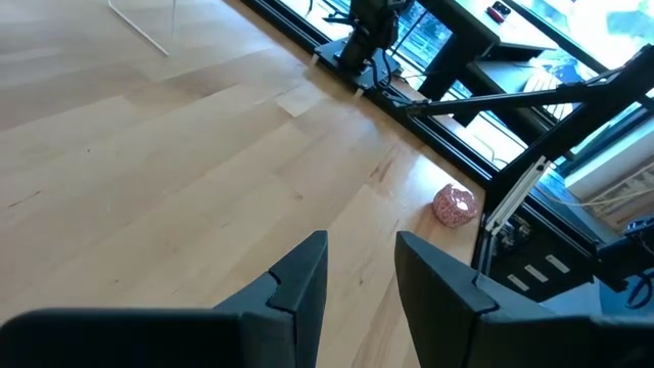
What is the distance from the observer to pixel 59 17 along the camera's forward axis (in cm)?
40.9

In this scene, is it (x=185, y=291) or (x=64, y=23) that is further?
(x=64, y=23)

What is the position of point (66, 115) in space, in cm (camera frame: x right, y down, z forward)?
(-26.5, -7.3, 33.0)

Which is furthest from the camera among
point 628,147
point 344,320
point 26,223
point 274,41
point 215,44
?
point 628,147

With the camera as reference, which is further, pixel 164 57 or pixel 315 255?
pixel 164 57

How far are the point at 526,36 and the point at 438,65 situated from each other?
347 mm

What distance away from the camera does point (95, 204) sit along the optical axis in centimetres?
28.7

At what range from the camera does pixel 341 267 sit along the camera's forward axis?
1.193 ft

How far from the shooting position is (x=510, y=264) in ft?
2.150

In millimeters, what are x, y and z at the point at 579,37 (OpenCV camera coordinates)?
(2187, -1312, 2861)

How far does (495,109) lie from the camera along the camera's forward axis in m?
0.545

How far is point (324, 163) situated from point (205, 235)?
200 mm

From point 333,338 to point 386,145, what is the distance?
1.127 feet

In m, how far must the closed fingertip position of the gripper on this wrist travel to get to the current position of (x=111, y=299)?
0.235

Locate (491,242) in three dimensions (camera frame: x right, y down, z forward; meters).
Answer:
(0.252, 0.087, 0.515)

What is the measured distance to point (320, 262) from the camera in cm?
8.2

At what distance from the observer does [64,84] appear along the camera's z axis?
35.1cm

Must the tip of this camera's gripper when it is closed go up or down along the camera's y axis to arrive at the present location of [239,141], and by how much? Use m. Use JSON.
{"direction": "up", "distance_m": 0.076}

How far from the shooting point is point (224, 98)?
452 millimetres

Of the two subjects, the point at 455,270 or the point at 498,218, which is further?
the point at 498,218

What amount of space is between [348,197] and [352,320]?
0.533ft

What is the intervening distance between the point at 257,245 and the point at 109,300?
12.9 cm

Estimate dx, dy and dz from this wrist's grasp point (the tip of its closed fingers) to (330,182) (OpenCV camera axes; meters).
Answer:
(-0.009, -0.025, 0.334)

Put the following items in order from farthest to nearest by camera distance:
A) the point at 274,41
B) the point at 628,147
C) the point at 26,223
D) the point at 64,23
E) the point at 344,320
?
1. the point at 628,147
2. the point at 274,41
3. the point at 64,23
4. the point at 344,320
5. the point at 26,223

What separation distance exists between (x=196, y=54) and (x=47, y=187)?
28.9 cm

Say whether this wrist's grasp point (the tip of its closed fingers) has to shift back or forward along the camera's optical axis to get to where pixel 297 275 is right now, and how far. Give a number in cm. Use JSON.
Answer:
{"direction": "back", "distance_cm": 3.7}

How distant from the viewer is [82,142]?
1.046 feet
